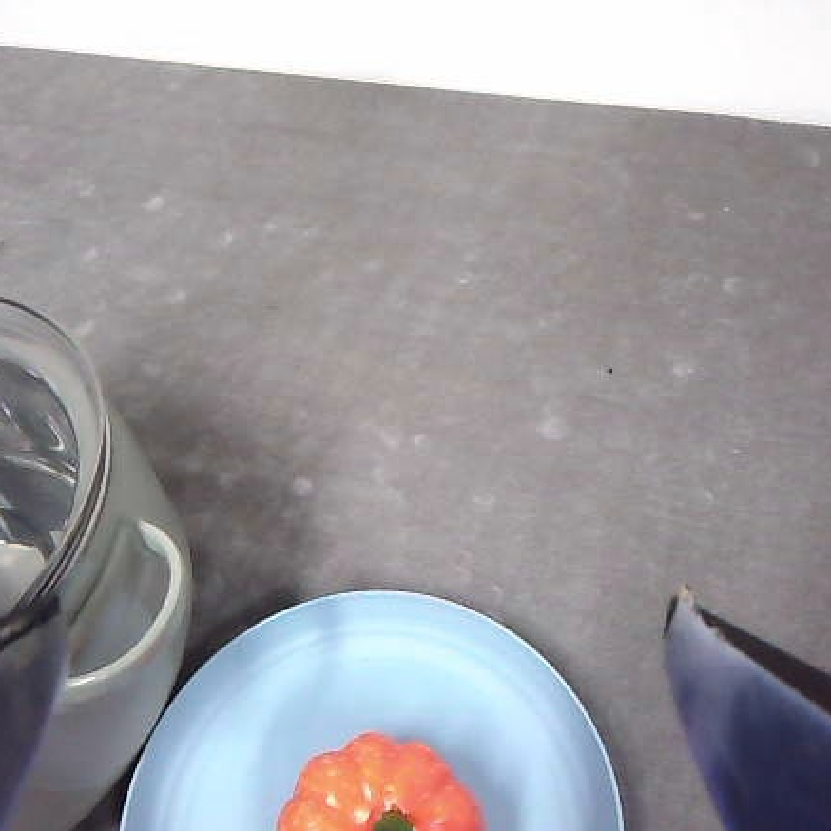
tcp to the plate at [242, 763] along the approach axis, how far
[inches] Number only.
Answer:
7.5
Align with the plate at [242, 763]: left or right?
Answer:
left
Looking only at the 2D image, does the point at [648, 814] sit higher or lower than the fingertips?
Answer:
lower
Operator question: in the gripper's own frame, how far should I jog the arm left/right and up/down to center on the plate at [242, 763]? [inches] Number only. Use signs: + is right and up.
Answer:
(-2.2, -7.6)
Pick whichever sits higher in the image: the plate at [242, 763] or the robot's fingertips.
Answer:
the robot's fingertips
